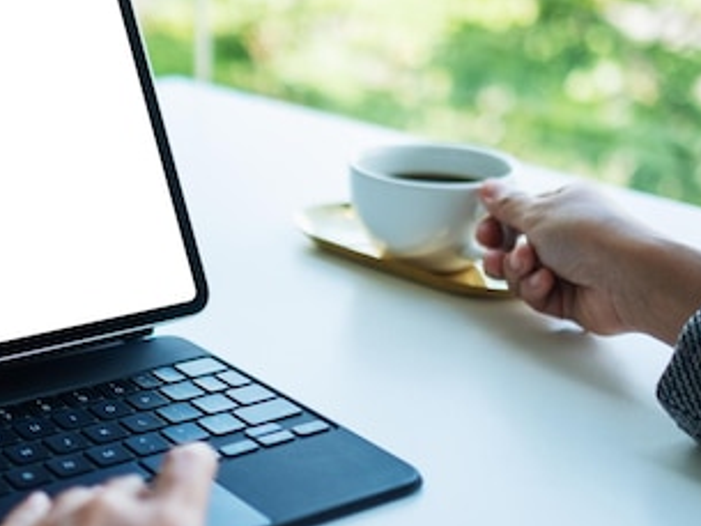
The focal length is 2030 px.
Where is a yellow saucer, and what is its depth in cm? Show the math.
Location: (368, 253)
Endpoints: (297, 217), (509, 295)
Span in the image = √((509 − 297)² + (295 − 217)²) = 226 px
Real span ≈ 12.3 cm
Depth = focal length × real span ÷ span in the image = 2030 × 12.3 ÷ 226 = 110.5 cm
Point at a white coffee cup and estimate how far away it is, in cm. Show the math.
Location: (424, 200)
Endpoints: (355, 196), (509, 175)
Span in the image = √((509 − 355)² + (196 − 175)²) = 155 px
Real span ≈ 8.1 cm
Depth = focal length × real span ÷ span in the image = 2030 × 8.1 ÷ 155 = 106.1 cm
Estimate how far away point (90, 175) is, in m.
0.94
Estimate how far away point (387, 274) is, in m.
1.07
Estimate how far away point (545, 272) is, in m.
1.00
